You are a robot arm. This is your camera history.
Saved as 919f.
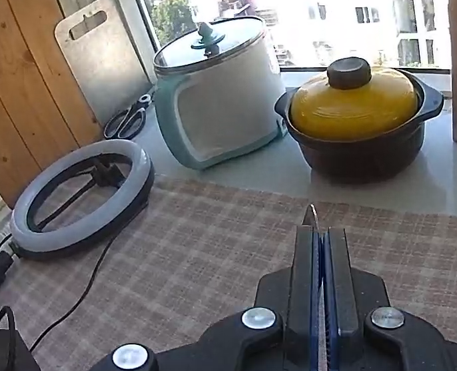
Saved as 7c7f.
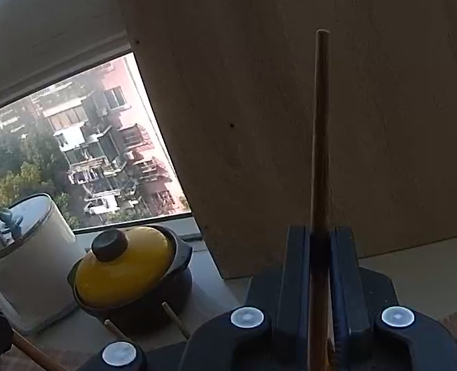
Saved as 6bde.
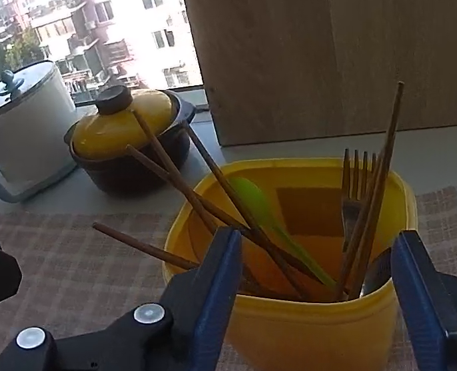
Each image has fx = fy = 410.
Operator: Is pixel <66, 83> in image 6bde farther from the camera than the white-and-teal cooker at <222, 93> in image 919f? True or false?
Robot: True.
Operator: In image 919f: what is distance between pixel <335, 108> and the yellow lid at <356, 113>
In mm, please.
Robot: Approximately 24 mm.
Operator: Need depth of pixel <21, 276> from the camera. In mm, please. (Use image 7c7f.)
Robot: Approximately 552 mm.
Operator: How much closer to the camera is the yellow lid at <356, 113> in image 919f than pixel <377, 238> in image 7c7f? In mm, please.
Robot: 72 mm.
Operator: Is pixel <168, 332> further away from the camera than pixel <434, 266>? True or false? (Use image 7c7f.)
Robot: True.
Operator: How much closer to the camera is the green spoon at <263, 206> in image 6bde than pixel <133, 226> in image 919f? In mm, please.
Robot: 246 mm.
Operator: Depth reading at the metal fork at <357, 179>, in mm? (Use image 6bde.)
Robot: Approximately 262 mm.
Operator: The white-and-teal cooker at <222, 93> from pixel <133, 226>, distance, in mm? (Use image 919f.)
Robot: Approximately 208 mm.
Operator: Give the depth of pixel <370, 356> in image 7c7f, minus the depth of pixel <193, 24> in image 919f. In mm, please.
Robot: -667 mm.
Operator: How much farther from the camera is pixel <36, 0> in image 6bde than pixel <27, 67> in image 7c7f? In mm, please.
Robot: 102 mm.
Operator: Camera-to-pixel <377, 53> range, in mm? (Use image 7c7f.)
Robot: Approximately 380 mm.
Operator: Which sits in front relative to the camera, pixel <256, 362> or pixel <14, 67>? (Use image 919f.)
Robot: Pixel <256, 362>.
